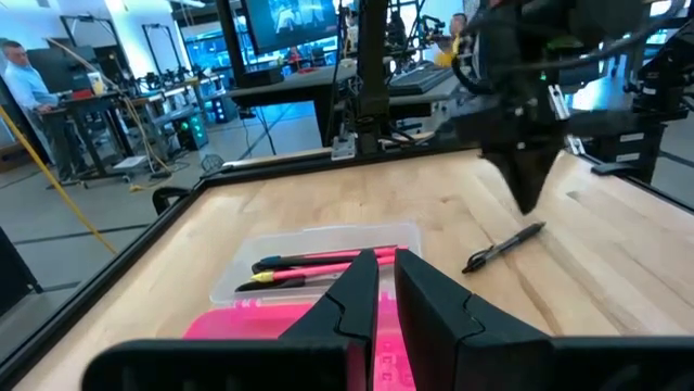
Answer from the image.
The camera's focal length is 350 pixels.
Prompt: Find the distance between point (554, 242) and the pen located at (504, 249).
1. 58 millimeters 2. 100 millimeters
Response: 1

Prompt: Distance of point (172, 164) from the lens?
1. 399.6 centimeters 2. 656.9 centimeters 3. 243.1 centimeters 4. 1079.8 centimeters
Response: 1

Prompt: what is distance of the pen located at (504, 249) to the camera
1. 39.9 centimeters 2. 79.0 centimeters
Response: 1

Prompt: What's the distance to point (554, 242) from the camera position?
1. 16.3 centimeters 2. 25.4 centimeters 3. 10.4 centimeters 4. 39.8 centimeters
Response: 4

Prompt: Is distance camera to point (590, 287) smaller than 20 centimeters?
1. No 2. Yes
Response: 1

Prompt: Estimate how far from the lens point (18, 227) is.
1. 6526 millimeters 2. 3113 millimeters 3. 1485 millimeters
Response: 2

